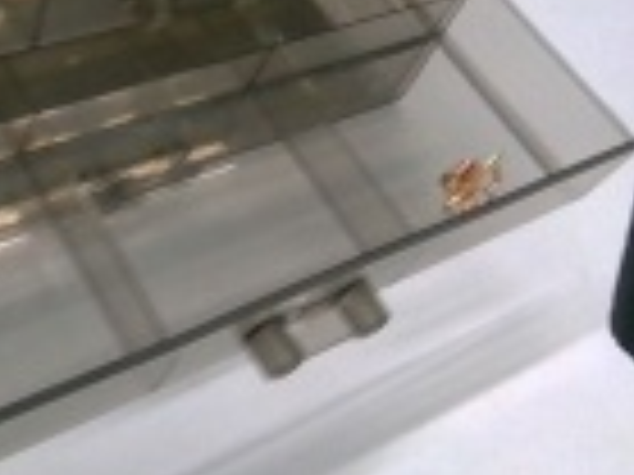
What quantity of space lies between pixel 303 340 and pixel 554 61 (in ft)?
0.39

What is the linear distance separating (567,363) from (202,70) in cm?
13.8

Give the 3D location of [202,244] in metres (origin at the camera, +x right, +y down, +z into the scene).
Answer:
(-0.033, 0.002, 0.284)

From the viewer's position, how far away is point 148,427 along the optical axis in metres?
0.25

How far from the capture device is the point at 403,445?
0.27 m

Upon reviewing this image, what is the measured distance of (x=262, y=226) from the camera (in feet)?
0.97

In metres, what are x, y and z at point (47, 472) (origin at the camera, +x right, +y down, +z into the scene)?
(-0.062, 0.055, 0.229)

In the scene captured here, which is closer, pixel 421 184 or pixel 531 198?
pixel 531 198

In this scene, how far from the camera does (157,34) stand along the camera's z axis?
0.23m

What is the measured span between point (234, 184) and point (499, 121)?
7.9 centimetres

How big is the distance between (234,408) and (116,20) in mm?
104

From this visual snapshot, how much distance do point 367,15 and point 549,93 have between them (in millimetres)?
54

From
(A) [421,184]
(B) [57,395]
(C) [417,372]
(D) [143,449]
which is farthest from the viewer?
(A) [421,184]

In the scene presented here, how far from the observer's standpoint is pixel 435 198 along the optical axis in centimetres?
32.7

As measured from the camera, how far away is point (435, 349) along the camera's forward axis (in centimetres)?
29.6

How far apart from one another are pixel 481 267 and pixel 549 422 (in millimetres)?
49

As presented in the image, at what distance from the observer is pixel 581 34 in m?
0.41

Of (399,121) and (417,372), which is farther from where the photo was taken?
(399,121)

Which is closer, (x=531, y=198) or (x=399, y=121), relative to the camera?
(x=531, y=198)

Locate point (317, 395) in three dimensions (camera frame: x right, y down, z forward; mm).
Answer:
(-1, 41, 271)

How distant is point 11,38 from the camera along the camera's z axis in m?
0.20

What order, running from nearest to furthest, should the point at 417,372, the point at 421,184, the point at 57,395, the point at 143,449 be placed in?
the point at 57,395, the point at 143,449, the point at 417,372, the point at 421,184

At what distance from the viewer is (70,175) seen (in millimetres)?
235
